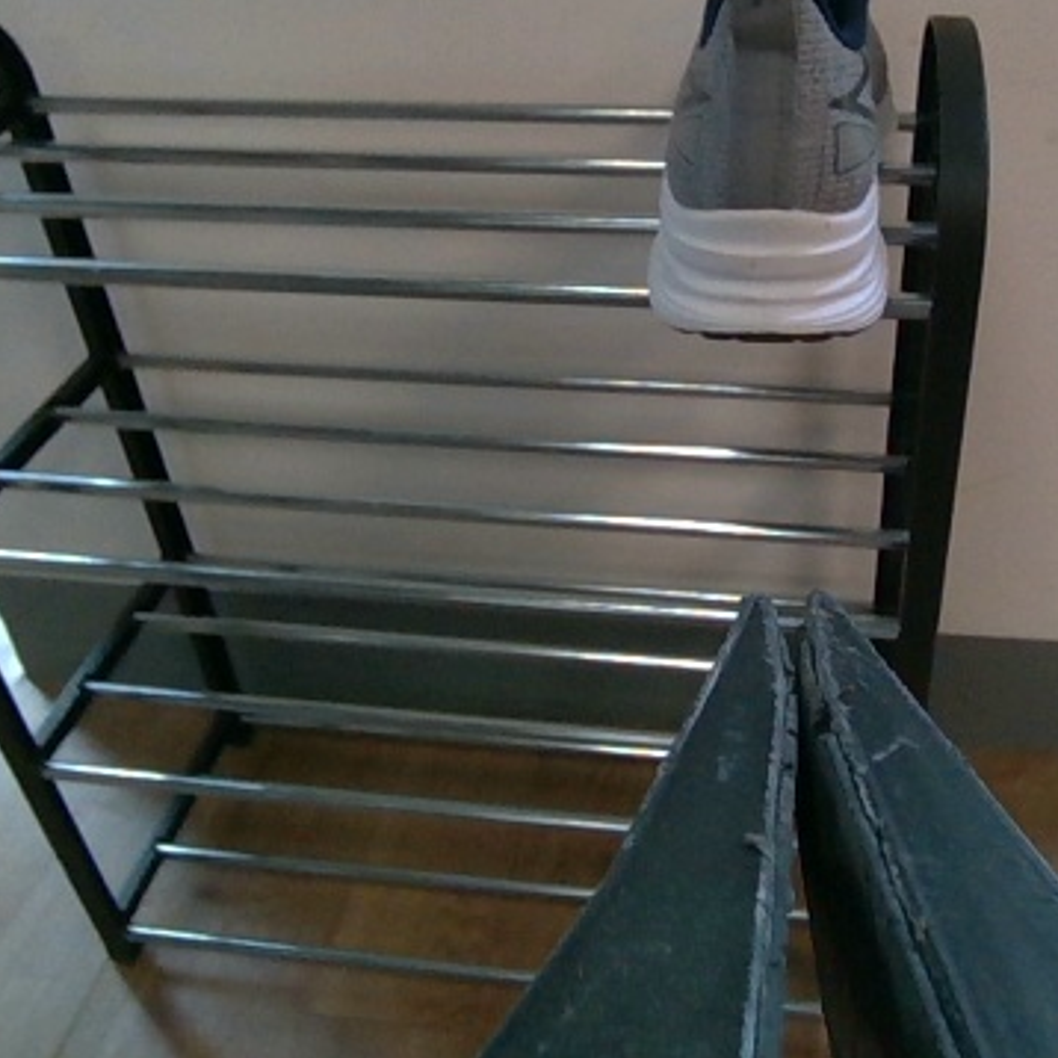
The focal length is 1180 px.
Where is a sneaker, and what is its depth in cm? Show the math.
Pixel: (769, 249)
Edges: (672, 128), (887, 132)
Size in the image = √((887 − 672)² + (132 − 128)²) = 215 px
Actual size ≈ 7.2 cm
Distance = focal length × actual size / size in the image = 1180 × 7.2 / 215 = 39.5 cm
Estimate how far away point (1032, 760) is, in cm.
88.1
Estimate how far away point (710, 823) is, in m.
0.071
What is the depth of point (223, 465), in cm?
77.4
